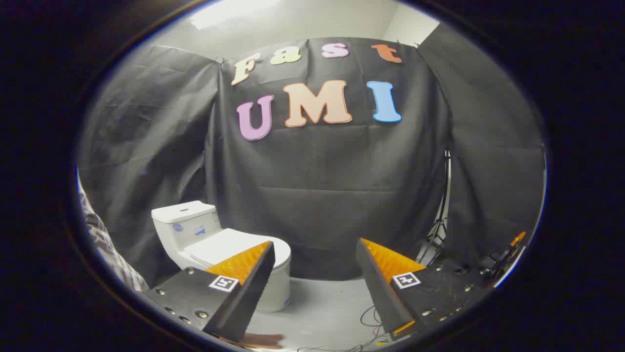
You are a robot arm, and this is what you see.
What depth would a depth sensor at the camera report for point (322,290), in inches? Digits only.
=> 30.1
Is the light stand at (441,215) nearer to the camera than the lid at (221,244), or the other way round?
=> lid
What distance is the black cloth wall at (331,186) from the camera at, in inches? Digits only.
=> 32.4
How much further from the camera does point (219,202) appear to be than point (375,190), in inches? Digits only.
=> 7.4
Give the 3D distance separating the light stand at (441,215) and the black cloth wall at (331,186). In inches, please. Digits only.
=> 31.7
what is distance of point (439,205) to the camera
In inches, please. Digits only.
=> 31.2
